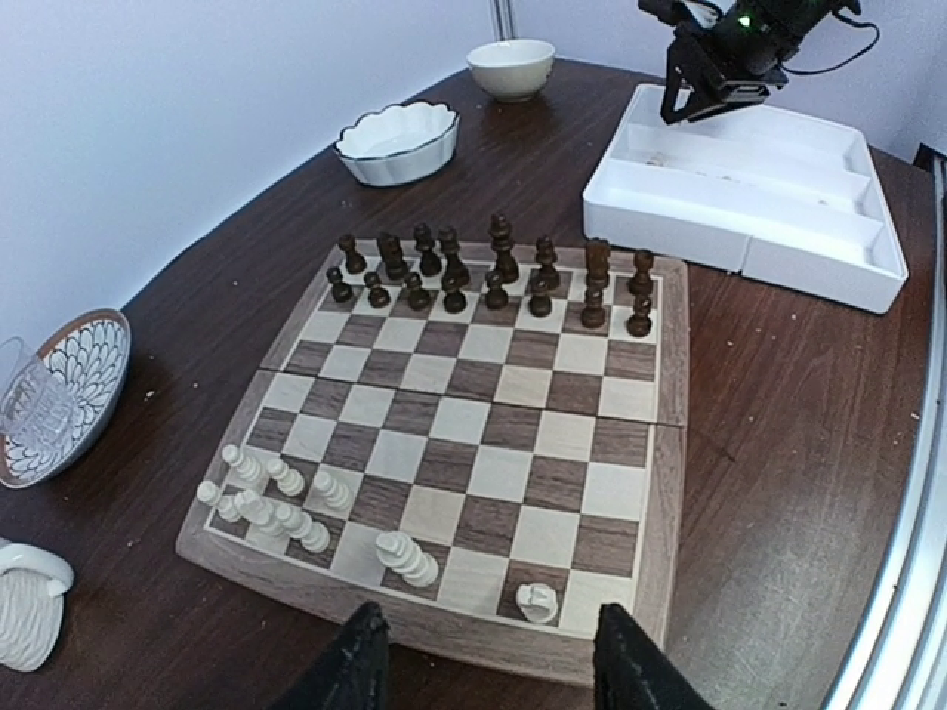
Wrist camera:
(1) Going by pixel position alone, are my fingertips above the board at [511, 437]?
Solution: No.
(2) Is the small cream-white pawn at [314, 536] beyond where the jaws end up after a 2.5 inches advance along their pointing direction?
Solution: Yes.
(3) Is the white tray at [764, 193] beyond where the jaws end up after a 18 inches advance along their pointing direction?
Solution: No.
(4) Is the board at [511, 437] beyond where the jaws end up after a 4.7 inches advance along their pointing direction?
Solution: Yes.
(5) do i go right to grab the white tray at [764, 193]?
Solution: Yes.
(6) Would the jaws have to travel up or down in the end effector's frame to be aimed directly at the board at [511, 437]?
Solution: Down.
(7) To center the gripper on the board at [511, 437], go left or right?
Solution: Right.
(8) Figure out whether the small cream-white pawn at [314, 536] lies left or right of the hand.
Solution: Left.
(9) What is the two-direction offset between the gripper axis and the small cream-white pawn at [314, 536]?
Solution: 3.7 inches to the left; 3.7 inches down.
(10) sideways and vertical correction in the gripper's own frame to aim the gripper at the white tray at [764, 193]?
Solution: 9.2 inches to the right; 2.9 inches up.
